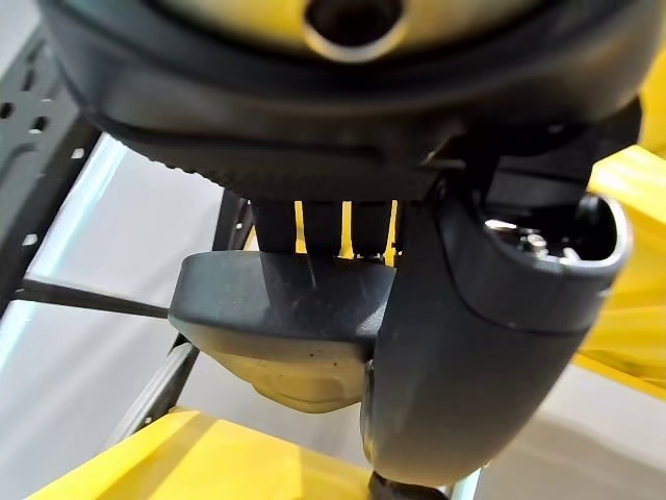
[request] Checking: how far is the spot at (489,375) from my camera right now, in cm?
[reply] Roughly 6.6 cm.
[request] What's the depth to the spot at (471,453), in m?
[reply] Approximately 0.083 m.
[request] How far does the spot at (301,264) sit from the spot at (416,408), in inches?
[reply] ~2.2 in
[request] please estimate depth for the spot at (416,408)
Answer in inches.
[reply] I'd estimate 3.1 in.
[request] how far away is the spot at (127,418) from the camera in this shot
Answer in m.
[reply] 0.447 m or so.
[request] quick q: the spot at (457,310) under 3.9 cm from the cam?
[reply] no
